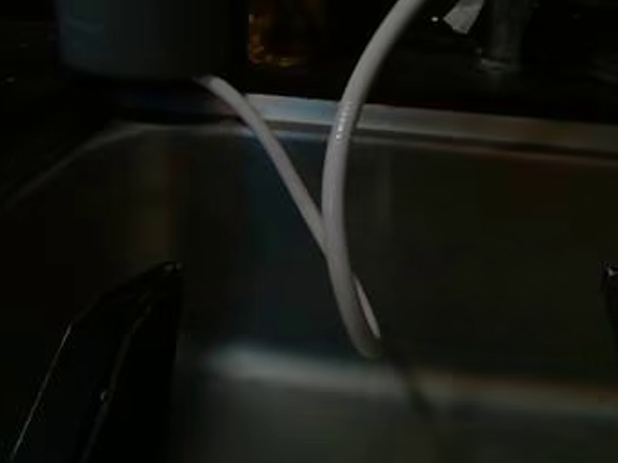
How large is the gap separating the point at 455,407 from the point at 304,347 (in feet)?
0.38

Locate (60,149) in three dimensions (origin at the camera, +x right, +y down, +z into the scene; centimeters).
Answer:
(-14.4, -4.8, 42.9)

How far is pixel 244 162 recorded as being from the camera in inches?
19.23

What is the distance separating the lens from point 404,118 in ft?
1.60

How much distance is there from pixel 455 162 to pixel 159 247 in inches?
8.01

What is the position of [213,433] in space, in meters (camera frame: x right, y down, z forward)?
(-0.064, 0.135, 0.505)

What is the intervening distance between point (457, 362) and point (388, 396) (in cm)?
5.7

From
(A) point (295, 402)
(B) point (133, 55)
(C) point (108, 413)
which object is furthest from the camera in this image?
(A) point (295, 402)

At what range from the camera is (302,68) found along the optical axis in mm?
517

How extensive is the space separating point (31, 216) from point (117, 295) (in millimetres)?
319

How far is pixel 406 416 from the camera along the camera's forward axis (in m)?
0.53

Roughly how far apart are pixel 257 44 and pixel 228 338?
0.697ft

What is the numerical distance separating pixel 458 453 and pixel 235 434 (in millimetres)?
152

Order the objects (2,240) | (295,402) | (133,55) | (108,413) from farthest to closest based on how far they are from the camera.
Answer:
(295,402) → (133,55) → (2,240) → (108,413)

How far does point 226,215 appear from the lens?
1.638 ft

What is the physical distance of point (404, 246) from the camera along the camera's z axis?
1.663 ft

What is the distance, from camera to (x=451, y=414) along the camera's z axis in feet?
1.74

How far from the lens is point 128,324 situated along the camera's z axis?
0.09 metres

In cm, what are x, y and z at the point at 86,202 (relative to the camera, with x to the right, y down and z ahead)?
(-13.1, -1.8, 43.5)

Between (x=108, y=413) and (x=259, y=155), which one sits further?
(x=259, y=155)

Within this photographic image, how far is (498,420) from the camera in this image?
1.724ft

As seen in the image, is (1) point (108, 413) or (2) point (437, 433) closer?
(1) point (108, 413)

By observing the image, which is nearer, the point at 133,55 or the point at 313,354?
the point at 133,55
